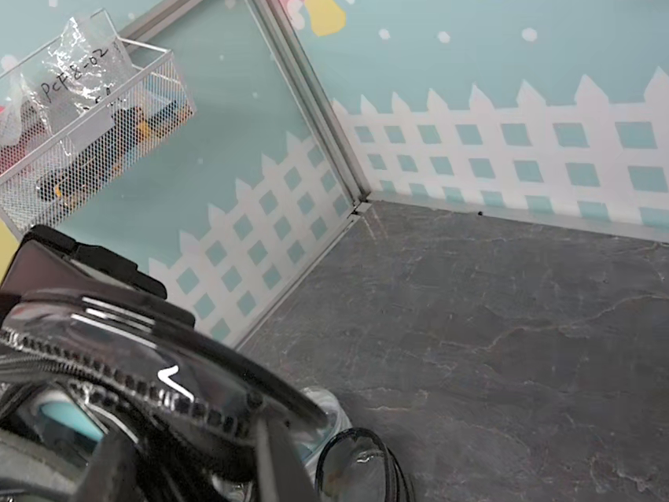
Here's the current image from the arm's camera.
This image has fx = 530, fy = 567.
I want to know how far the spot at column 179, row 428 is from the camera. That's 3.8 inches.
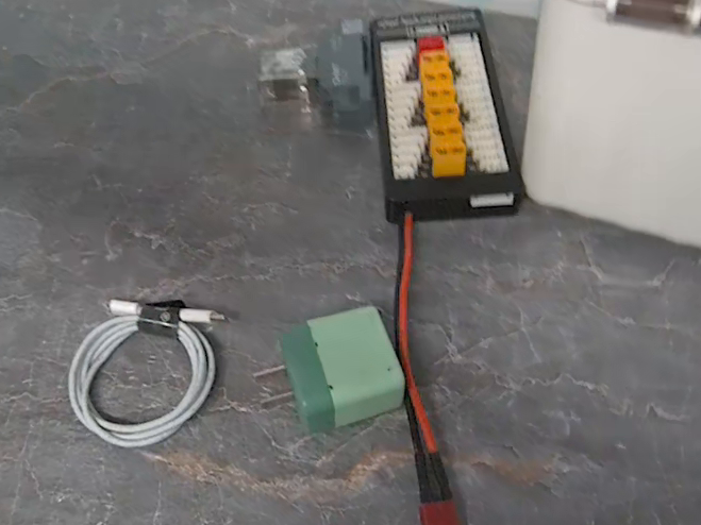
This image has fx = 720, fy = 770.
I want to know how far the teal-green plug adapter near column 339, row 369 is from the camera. That's 12.1 inches.
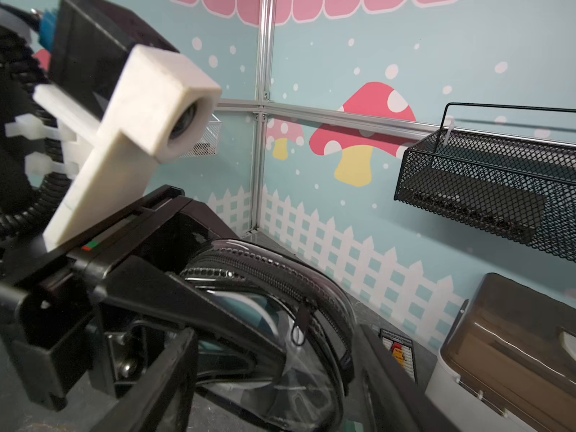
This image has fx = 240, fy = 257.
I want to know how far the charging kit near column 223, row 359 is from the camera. That's 4.1 inches.
